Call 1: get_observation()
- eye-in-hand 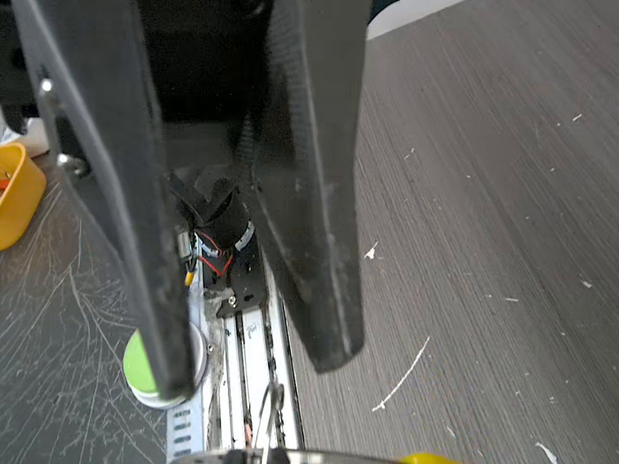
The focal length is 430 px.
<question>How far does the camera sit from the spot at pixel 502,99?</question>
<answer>Depth: 0.513 m.</answer>
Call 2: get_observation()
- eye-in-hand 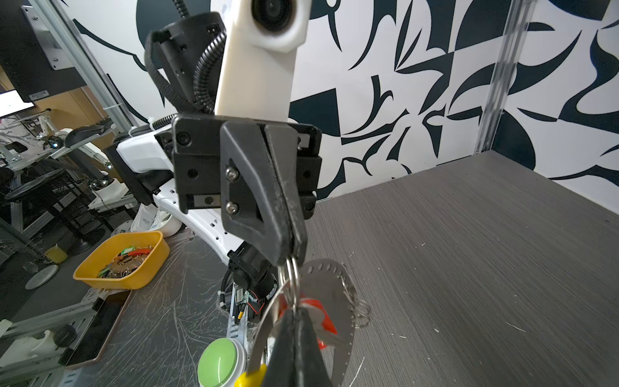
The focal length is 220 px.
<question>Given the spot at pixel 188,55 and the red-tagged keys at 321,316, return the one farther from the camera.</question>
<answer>The spot at pixel 188,55 is the more distant one.</answer>
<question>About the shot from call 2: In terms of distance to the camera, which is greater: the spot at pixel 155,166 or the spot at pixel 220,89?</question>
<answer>The spot at pixel 155,166 is further.</answer>
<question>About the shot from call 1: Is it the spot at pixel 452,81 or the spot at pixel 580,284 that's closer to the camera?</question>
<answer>That would be the spot at pixel 580,284.</answer>
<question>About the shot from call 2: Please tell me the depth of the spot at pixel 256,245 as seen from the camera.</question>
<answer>Around 0.110 m.</answer>
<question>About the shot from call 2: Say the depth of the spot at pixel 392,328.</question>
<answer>The spot at pixel 392,328 sits about 0.391 m away.</answer>
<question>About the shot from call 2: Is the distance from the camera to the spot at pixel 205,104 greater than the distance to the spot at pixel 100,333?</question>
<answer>no</answer>
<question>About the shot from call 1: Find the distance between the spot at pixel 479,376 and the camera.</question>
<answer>Estimated at 0.373 m.</answer>
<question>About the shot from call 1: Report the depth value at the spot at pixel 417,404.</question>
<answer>Somewhere near 0.372 m.</answer>
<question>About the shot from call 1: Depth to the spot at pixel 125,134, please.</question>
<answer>It's about 0.072 m away.</answer>
